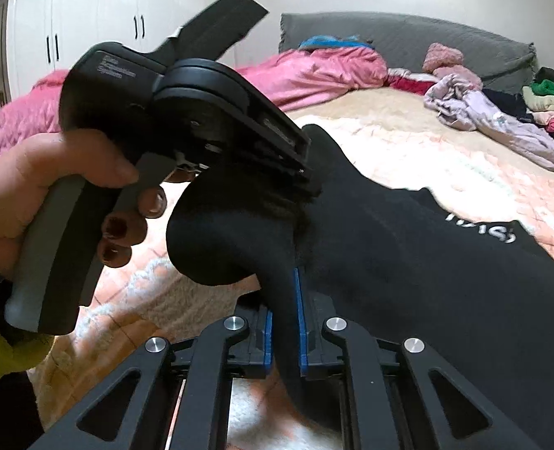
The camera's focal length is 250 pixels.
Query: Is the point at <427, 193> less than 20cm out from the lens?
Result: nope
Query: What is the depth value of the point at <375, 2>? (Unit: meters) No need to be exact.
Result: 1.34m
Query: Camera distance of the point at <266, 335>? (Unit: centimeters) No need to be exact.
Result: 8cm
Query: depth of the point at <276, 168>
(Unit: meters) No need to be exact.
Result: 0.13m
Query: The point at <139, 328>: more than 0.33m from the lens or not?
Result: nope
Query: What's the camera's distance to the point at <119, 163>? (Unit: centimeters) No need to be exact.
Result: 9cm
